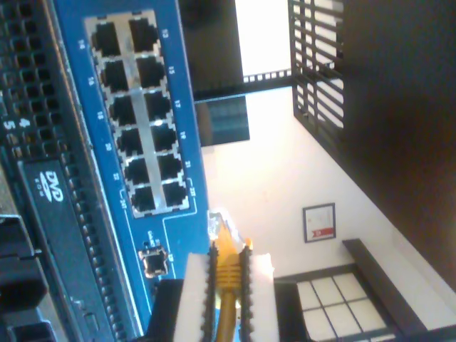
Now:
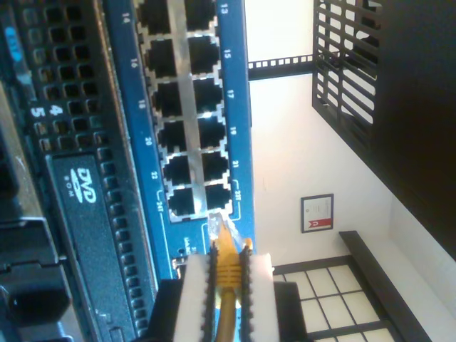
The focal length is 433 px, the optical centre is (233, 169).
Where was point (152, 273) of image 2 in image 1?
[119, 263]
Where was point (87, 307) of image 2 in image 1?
[62, 295]
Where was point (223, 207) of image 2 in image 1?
[180, 203]
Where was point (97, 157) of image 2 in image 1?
[62, 162]
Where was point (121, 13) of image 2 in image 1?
[77, 40]
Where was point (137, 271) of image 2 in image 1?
[105, 262]
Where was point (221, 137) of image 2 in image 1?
[173, 141]
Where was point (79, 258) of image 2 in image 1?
[53, 251]
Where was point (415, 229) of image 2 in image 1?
hidden
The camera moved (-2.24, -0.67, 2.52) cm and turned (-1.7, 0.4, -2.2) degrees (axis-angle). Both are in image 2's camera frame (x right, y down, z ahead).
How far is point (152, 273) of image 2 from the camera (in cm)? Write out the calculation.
Same point in image 1: (119, 263)
Lens distortion: small
Corrected for the turn = (119, 263) rotated by (1.7, -0.4, 2.2) degrees = (113, 245)
Parallax in x = 113 - 152 = -39 px
Pixels from centre = 113 - 233 = -120 px
Depth = (focal length · move right - pixels from centre · move ahead) / parallax = (433 · (-2.24) - (-120) · 2.52) / (-39) = (-969.92 - (-302.4)) / (-39) = -667.52 / (-39) = 17.1 cm
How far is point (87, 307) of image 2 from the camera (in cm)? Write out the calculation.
Same point in image 1: (62, 295)
Lens distortion: small
Corrected for the turn = (62, 295) rotated by (1.7, -0.4, 2.2) degrees = (55, 275)
Parallax in x = 55 - 87 = -32 px
Pixels from centre = 55 - 233 = -178 px
Depth = (focal length · move right - pixels from centre · move ahead) / parallax = (433 · (-2.24) - (-178) · 2.52) / (-32) = (-969.92 - (-448.56)) / (-32) = -521.36 / (-32) = 16.3 cm
